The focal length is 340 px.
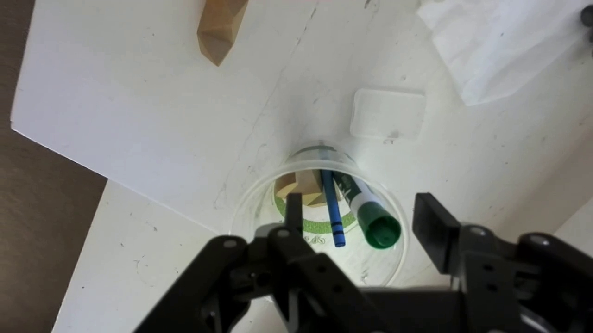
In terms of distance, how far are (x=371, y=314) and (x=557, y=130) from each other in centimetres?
27.1

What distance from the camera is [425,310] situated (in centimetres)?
8.8

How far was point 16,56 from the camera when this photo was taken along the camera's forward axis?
117.1 cm

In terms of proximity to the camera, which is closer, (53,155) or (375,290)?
(375,290)

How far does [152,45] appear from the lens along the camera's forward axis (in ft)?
0.84

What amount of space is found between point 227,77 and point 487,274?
0.22 metres

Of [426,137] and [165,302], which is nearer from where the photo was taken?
[165,302]

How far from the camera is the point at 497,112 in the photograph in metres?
0.26

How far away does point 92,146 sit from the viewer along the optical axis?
290 mm

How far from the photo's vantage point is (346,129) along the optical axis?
272mm

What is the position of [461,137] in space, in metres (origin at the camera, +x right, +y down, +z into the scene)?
(0.129, -0.025, 0.270)

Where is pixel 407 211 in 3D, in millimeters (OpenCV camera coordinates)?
(97, 38, 299)

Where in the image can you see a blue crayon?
[331, 208]

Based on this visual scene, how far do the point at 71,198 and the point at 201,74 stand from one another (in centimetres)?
153.2

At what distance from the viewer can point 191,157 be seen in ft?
0.94

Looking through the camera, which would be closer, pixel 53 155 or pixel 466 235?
pixel 466 235

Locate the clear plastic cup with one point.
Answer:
(405, 242)

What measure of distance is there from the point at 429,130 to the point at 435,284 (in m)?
0.16

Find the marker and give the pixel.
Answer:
(357, 194)

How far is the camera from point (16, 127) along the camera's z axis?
0.29 metres
